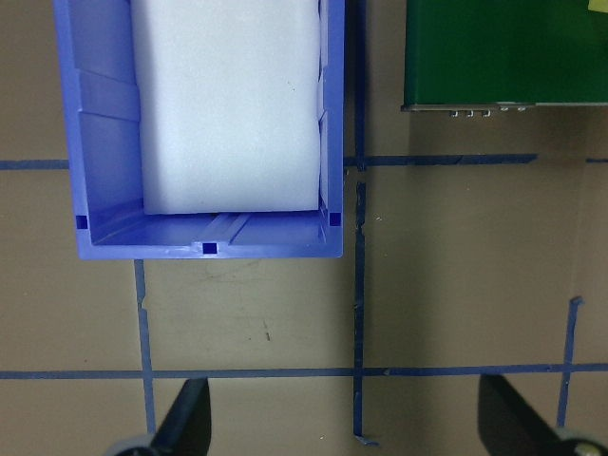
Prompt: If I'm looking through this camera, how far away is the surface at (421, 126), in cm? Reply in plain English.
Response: The surface at (421, 126) sits 45.0 cm from the camera.

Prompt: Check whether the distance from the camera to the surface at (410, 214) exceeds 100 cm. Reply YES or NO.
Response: NO

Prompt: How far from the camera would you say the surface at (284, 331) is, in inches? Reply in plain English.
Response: The surface at (284, 331) appears at a camera distance of 19.4 in.

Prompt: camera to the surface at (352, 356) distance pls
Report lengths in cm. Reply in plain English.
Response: Along the camera's viewing axis, the surface at (352, 356) is 49.8 cm out.

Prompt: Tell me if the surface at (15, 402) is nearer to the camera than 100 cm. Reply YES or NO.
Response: YES

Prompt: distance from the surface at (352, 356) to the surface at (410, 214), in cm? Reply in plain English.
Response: The 3D distance between the surface at (352, 356) and the surface at (410, 214) comes to 17.4 cm.

